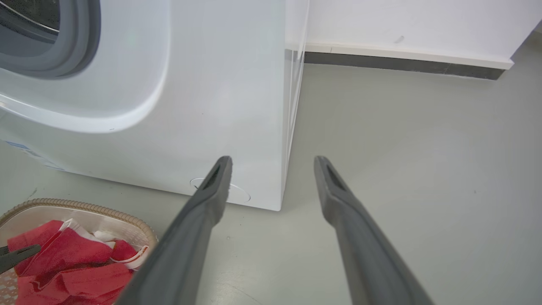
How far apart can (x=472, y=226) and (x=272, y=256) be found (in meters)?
0.42

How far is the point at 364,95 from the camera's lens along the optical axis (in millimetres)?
661

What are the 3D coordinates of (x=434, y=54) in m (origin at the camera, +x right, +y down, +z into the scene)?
(0.534, -0.310, 0.655)

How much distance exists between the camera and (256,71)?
16.6 cm

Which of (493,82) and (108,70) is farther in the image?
(493,82)

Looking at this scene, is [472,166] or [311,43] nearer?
[472,166]

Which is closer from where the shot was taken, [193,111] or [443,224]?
[193,111]

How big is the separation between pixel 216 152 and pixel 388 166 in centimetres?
43.3

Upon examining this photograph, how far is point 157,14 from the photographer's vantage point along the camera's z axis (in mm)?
159

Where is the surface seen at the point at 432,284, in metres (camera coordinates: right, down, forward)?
(0.298, 0.246, 0.364)

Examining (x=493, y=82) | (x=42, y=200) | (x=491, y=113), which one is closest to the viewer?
(x=42, y=200)

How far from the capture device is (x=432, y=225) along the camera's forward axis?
1.390ft

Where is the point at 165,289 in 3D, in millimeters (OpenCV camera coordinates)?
(-28, 37, 54)

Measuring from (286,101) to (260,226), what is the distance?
12.60 inches

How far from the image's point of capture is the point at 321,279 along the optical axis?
38.1cm

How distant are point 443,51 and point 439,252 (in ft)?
2.02

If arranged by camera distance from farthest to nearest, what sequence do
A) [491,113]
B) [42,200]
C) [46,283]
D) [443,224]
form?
[491,113] → [443,224] → [42,200] → [46,283]

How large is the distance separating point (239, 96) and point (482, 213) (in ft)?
1.88

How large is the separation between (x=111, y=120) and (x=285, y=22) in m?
0.28

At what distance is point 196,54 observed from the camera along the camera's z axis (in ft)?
0.53

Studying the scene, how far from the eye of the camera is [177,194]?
483mm

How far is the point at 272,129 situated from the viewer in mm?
221

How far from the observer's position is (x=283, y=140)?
243mm
